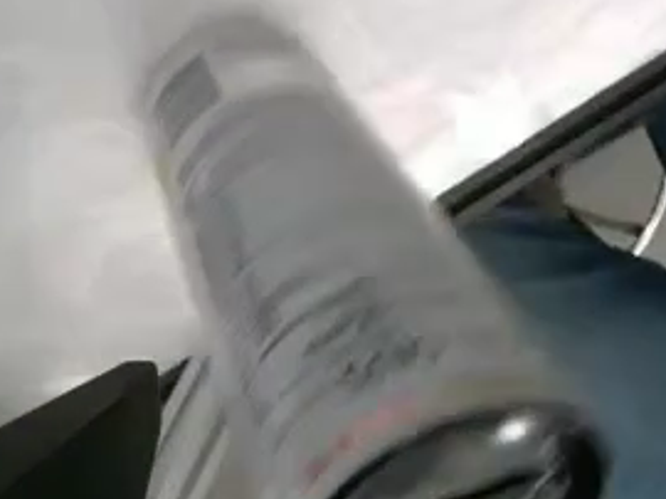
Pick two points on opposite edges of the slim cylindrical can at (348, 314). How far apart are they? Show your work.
Actual size ≈ 5.1 cm
Opposite edges: (231, 409), (450, 233)
Size in the image = √((450 - 231)² + (409 - 233)²) = 281 px
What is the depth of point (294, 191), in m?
0.155
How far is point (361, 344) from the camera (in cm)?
12.3
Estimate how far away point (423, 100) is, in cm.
26.2
